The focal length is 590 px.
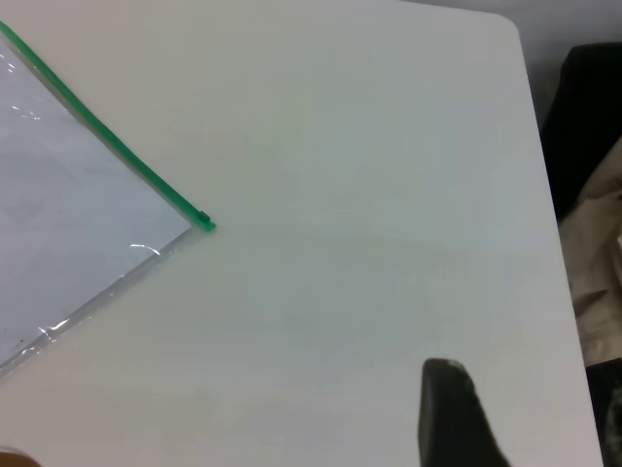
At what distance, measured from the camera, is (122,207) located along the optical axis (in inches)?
21.25

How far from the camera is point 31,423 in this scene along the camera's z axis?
440 millimetres

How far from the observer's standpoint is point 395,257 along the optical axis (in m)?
0.543

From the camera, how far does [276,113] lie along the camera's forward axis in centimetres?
61.6

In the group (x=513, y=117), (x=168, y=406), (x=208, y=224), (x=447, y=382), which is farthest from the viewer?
(x=513, y=117)

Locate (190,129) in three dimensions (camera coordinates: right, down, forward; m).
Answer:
(-0.115, -0.109, 0.593)

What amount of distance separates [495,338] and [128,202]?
0.347m

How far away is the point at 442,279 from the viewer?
21.10 inches

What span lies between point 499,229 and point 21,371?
1.420 ft

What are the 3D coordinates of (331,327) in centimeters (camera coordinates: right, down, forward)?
(2.2, 7.6, 50.2)

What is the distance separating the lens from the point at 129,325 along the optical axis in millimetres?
485

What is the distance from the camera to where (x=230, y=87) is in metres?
0.627

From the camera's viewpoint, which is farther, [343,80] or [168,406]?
[343,80]

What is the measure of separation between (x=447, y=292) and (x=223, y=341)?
0.665 feet

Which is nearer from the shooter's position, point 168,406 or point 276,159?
point 168,406

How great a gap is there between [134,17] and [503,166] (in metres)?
0.434

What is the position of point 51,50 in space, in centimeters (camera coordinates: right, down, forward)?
(-26.7, -19.8, 62.7)

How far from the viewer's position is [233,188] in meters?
0.563

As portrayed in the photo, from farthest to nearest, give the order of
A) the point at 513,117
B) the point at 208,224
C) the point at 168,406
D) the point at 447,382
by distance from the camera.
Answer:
1. the point at 513,117
2. the point at 208,224
3. the point at 168,406
4. the point at 447,382

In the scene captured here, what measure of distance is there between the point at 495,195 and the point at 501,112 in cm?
11.3

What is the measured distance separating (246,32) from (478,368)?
43.7cm

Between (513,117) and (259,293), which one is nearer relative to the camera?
(259,293)

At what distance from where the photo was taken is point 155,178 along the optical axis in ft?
1.831
